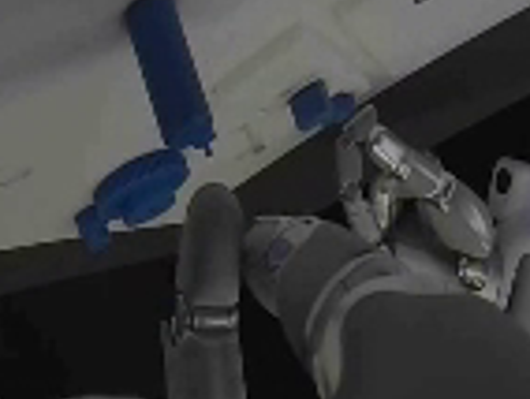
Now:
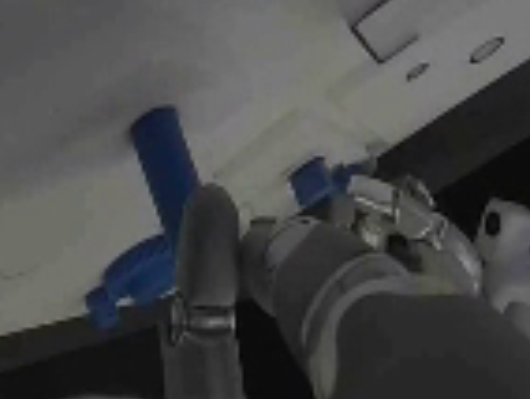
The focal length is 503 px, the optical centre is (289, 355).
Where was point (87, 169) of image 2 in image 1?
[82, 55]
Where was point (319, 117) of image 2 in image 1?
[322, 34]
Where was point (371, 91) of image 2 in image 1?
[377, 10]
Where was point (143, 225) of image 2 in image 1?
[139, 138]
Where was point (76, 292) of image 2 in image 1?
[66, 211]
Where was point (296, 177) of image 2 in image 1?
[297, 99]
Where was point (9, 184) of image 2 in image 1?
[0, 63]
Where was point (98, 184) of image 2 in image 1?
[93, 76]
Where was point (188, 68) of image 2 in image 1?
out of view
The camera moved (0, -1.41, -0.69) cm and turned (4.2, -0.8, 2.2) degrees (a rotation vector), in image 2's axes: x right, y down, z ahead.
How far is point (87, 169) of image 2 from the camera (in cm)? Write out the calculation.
Match in image 1: (82, 55)
Lens distortion: too large to triangulate
Depth by eye ≈ 15.4 cm
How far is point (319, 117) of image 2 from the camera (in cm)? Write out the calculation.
Match in image 1: (322, 34)
Lens distortion: too large to triangulate
Depth by eye ≈ 24.9 cm
